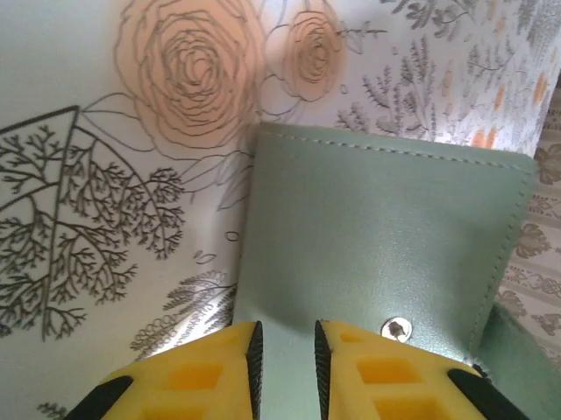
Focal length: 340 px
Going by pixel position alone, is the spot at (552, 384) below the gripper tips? yes
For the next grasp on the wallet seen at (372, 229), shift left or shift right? right
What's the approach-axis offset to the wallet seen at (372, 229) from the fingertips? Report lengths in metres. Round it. 0.01
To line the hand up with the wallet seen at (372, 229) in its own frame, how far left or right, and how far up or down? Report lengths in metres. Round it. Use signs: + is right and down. [0.02, -0.03]
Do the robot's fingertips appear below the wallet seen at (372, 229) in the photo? yes
